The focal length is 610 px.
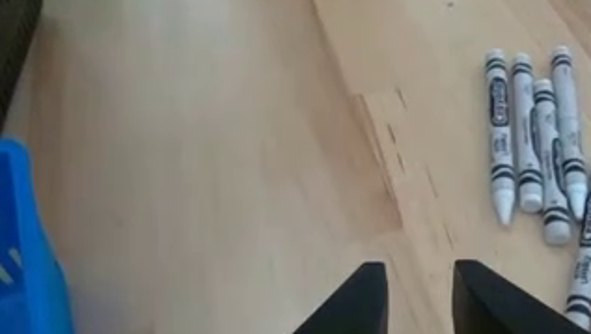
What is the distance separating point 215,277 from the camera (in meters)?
0.22

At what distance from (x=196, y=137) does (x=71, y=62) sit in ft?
0.28

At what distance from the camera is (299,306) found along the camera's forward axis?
205 millimetres

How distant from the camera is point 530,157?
0.22 m

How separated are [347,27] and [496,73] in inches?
3.12

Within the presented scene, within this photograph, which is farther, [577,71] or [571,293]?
[577,71]

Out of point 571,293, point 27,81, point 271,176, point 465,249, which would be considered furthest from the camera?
point 27,81

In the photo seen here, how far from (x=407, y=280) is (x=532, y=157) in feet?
0.23

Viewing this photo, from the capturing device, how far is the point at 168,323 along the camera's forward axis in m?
0.21

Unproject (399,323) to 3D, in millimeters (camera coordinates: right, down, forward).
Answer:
(35, 52, 196)

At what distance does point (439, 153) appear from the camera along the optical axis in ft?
0.79

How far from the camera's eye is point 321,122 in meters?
0.26

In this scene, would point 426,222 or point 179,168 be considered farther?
point 179,168

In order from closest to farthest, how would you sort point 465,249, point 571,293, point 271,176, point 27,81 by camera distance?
point 571,293, point 465,249, point 271,176, point 27,81

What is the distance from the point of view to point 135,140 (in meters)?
0.26

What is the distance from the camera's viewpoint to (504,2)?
29.7 centimetres

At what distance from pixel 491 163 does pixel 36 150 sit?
0.614 ft

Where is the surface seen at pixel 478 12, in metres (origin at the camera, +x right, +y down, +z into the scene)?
(0.091, -0.077, 0.295)

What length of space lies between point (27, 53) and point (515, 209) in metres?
0.24

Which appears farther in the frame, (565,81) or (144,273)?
(565,81)

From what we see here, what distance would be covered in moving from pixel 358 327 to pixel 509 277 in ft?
0.47

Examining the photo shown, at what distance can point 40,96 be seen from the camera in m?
0.29

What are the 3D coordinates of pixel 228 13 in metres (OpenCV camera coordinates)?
(-0.033, -0.077, 0.313)
